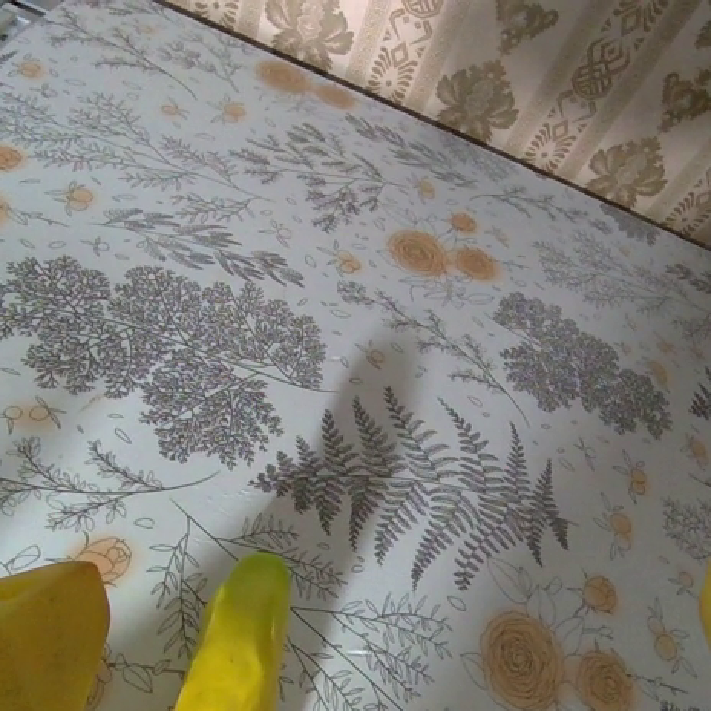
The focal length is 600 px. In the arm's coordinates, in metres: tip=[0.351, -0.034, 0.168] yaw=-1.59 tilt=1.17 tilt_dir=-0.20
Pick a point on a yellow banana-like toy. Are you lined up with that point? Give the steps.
Yellow banana-like toy: at (241, 645)
Going straight down, the gripper lands at: (275, 697)
Error right in the picture ≈ -0.011 m
Error up in the picture ≈ 0.013 m
Picture right, in the arm's axes = (cos(yaw), sin(yaw)) = (cos(-1.59), sin(-1.59)) = (-0.019, -1.000)
Picture up, in the arm's axes = (-sin(yaw), cos(yaw)) = (1.000, -0.019)
Move = error right × picture right + error up × picture up = -0.011 × (-0.019, -1.000) + 0.013 × (1.000, -0.019) = (0.013, 0.011) m
New position = tip + move = (0.351, -0.034) + (0.013, 0.011) = (0.364, -0.023) m
Distance to move = √(0.013² + 0.011²) = 0.017 m
Lined up (within 0.02 m)? 0.017 < 0.02, so yes
